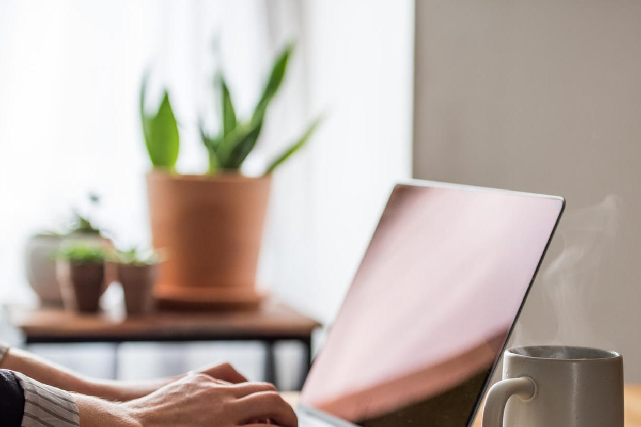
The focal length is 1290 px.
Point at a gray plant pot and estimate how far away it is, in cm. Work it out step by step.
Location: (47, 266)
Opposite edges: (33, 290), (68, 234)
Apparent size = √((68 - 33)² + (290 - 234)²) = 66 px
Actual size ≈ 10.2 cm
Distance from the camera = focal length · actual size / apparent size = 1290 · 10.2 / 66 = 199.4 cm
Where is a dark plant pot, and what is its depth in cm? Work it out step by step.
Location: (81, 285)
Opposite edges: (69, 262), (93, 313)
Apparent size = √((93 - 69)² + (313 - 262)²) = 56 px
Actual size ≈ 8.3 cm
Distance from the camera = focal length · actual size / apparent size = 1290 · 8.3 / 56 = 191.2 cm
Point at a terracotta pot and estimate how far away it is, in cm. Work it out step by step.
Location: (207, 238)
Opposite edges: (206, 176), (209, 307)
Apparent size = √((209 - 206)² + (307 - 176)²) = 131 px
Actual size ≈ 19.8 cm
Distance from the camera = focal length · actual size / apparent size = 1290 · 19.8 / 131 = 195.0 cm
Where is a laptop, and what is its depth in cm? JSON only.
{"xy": [396, 349], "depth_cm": 122.2}
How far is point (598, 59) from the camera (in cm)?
140.0
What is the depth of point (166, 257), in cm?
195.3
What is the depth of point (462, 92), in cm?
147.6
